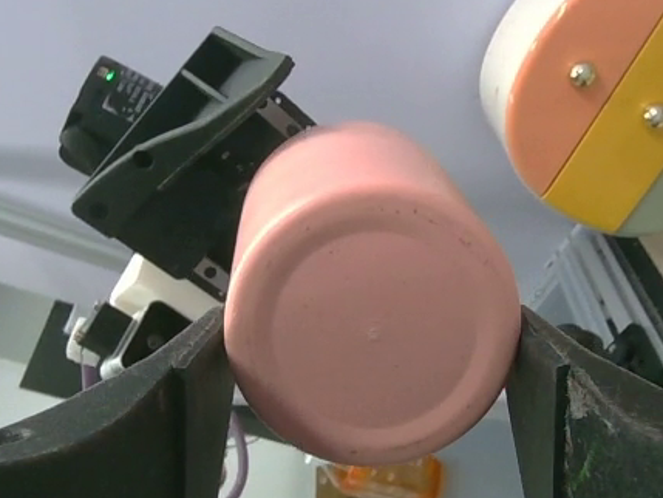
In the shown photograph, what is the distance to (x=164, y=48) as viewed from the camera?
685mm

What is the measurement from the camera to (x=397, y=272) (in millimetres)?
113

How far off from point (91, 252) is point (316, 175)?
2.601 feet

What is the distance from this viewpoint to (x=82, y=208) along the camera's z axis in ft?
0.86

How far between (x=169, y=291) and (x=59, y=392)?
1019 mm

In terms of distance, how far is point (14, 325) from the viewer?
337.0cm

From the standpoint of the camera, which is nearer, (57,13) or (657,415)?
(657,415)

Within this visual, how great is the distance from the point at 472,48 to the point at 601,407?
0.64 meters

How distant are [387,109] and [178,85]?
0.47 meters

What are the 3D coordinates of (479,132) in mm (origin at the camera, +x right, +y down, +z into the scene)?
(178, -140, 717)

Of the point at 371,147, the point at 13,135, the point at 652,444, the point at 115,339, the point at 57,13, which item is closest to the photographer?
the point at 652,444

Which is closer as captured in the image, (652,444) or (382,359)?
(652,444)

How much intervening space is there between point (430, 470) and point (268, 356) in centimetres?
87.5

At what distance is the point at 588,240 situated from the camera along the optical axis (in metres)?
0.76

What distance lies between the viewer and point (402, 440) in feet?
0.40

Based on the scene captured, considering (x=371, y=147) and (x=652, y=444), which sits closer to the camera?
(x=652, y=444)

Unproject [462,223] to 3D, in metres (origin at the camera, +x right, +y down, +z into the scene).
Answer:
(0.024, -0.005, 0.111)

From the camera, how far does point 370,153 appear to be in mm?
133

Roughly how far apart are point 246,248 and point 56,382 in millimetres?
1235

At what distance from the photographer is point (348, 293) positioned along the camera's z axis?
0.11 m

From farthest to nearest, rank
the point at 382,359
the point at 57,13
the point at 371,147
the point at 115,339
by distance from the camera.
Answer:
the point at 57,13
the point at 115,339
the point at 371,147
the point at 382,359

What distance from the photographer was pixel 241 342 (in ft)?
0.39

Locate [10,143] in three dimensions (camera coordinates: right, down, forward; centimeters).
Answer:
(-39.2, -12.9, 76.7)
